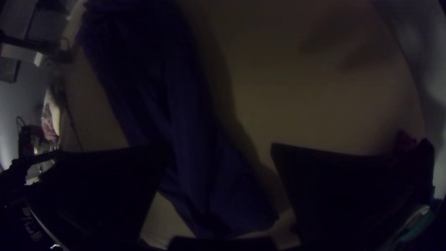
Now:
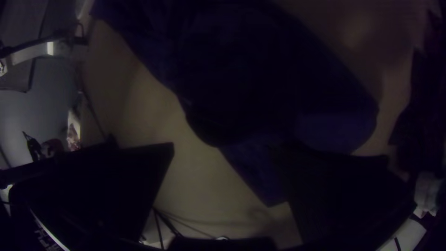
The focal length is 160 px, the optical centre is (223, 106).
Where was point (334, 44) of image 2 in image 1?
[264, 171]
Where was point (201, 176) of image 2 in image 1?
[161, 213]
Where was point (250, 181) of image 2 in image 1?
[190, 227]
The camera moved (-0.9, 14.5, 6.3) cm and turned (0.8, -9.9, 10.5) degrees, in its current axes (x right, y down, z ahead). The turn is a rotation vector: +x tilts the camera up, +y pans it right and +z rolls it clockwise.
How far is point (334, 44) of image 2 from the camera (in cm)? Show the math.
Match in image 1: (264, 171)
Lens distortion: too large to triangulate
Depth: about 13.0 cm
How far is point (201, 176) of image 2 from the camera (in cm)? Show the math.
Match in image 1: (161, 213)
Lens distortion: too large to triangulate
Depth: about 21.0 cm
